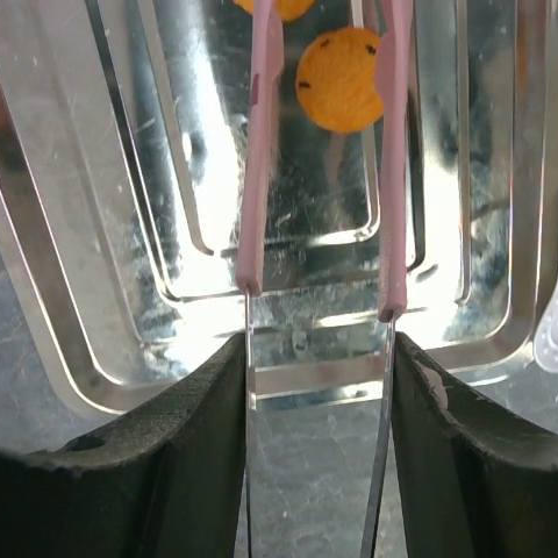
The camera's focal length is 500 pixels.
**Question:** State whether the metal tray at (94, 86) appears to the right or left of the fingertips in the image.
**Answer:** left

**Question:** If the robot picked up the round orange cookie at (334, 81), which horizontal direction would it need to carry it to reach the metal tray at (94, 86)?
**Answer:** left

